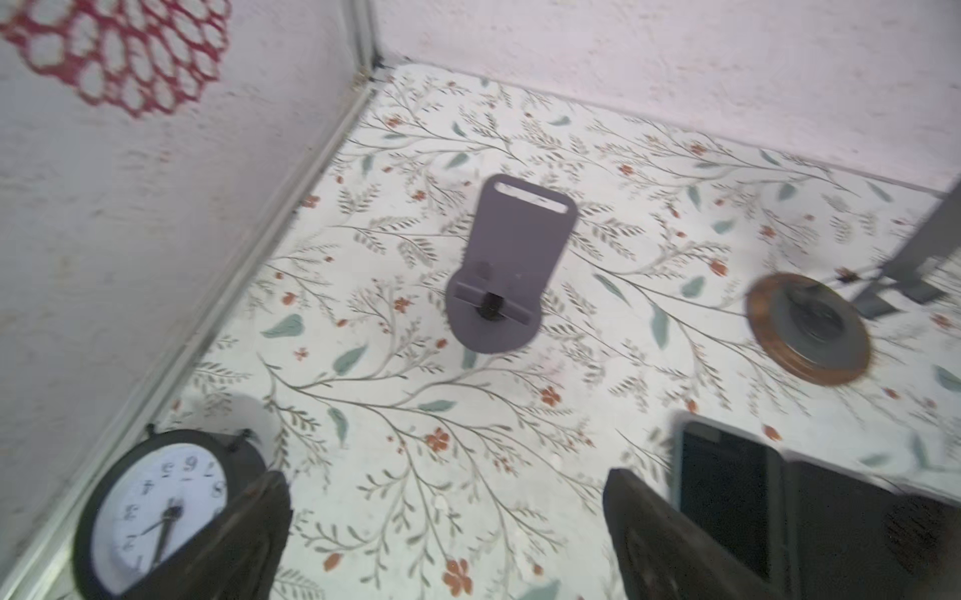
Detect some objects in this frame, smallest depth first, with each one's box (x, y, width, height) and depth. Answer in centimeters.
- black alarm clock: [73, 426, 193, 174]; 19.6 cm
- gray phone stand: [446, 174, 132, 180]; 20.2 cm
- red lattice decoration: [0, 0, 230, 117]; 23.6 cm
- round wooden coaster: [746, 273, 125, 113]; 28.7 cm

